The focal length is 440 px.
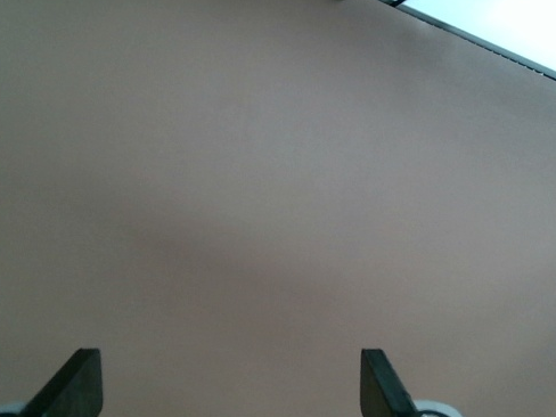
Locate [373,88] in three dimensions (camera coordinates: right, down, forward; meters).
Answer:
(0.123, -0.156, 0.571)

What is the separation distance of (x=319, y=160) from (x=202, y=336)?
0.911 feet

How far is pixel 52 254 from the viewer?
56.7 cm

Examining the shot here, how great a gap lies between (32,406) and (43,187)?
511 millimetres

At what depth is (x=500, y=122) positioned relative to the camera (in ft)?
1.908

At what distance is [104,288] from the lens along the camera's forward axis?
1.881ft

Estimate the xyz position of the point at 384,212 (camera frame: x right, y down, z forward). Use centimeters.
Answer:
(13.8, 0.5, 58.2)

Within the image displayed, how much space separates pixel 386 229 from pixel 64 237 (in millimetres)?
421

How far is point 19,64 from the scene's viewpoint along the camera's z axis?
1.795 feet

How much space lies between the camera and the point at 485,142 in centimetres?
58.2

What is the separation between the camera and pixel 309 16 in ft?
1.841

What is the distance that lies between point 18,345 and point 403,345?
50.9 cm

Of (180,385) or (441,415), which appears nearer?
(441,415)

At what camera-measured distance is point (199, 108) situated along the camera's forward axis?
1.843ft

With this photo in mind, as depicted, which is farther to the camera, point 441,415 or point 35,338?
point 35,338

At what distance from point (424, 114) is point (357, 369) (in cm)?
34.6

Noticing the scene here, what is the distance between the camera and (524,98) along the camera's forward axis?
581mm

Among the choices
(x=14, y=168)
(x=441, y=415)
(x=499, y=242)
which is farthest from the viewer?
(x=499, y=242)

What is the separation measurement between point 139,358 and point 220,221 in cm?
21.1

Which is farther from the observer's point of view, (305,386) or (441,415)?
(305,386)

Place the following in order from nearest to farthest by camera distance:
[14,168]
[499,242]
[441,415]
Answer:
[441,415], [14,168], [499,242]

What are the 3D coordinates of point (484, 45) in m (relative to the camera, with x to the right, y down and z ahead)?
(0.271, -0.215, 0.579)

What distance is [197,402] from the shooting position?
589mm
